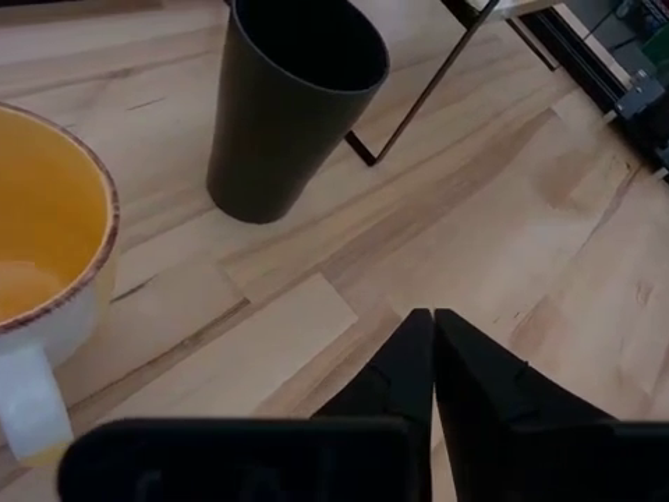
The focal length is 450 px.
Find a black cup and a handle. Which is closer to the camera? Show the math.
Black cup: pixel (305, 55), depth: about 24.8 cm
Handle: pixel (18, 377), depth: about 13.3 cm
Depths: 13.3 < 24.8
Closer to the camera: handle
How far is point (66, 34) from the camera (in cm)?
28.9
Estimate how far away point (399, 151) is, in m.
0.391
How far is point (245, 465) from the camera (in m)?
0.035
